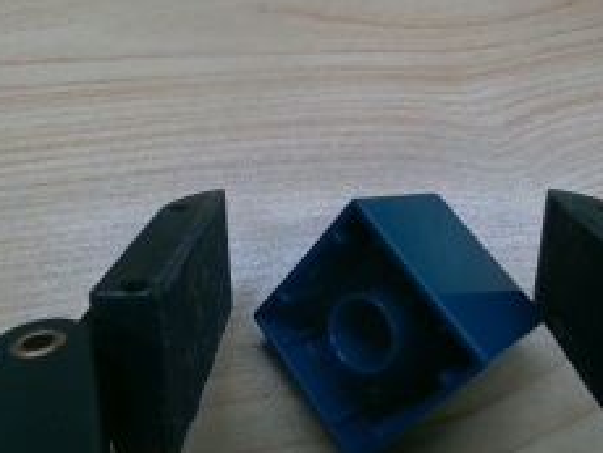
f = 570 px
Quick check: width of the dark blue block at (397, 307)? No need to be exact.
Width-wise, the dark blue block at (397, 307) comes in at 4cm.

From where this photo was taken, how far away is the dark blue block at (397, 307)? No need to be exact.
In this image, the depth of the dark blue block at (397, 307) is roughly 8cm.

